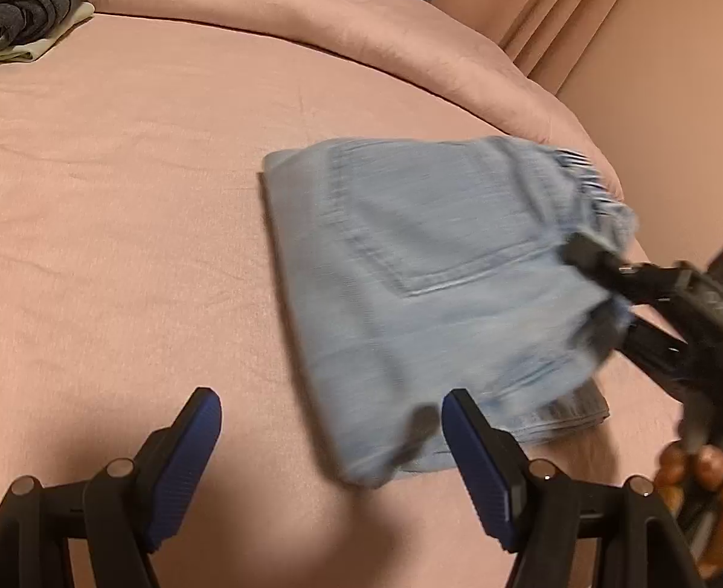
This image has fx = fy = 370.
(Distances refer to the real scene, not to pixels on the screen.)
distance the point at <198, 202> to the point at <133, 142> = 6.6 centimeters
the point at <169, 64>/the point at <185, 38> closer to camera = the point at <169, 64>
the point at <176, 400> ↔ the point at <311, 129> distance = 22.8 centimeters
greater camera distance (the point at <133, 142>, the point at <311, 129>) = the point at <311, 129>
less depth (the point at <176, 400> vs the point at <136, 31>) = the point at <176, 400>
viewer distance to the point at <198, 202> = 17.9 centimeters
the point at <185, 38> distance from the point at <169, 64> = 7.6 centimeters
